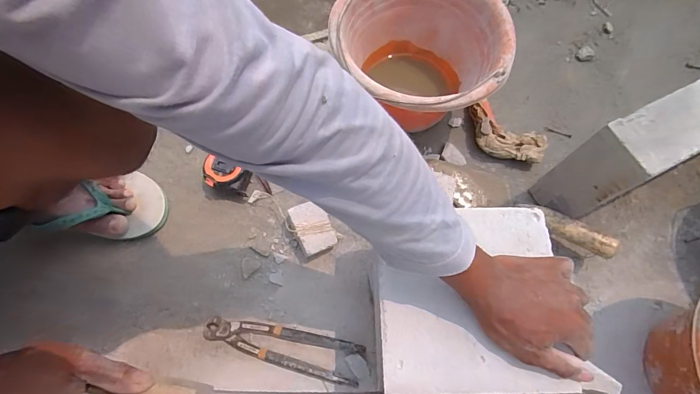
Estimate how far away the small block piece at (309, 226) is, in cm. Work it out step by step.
Endpoints: (300, 203), (322, 252)
Physical span ~ 8.0 cm
Span in pixels = sqrt((322 - 300)**2 + (252 - 203)**2) = 54 px
Focal length ~ 370 px
Depth = focal length * physical span / span in pixels = 370 * 8.0 / 54 = 54.8 cm
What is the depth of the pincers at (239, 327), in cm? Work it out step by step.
Endpoints: (210, 319), (363, 357)
Physical span ~ 21.8 cm
Span in pixels = sqrt((363 - 210)**2 + (357 - 319)**2) = 158 px
Depth = focal length * physical span / span in pixels = 370 * 21.8 / 158 = 51.1 cm
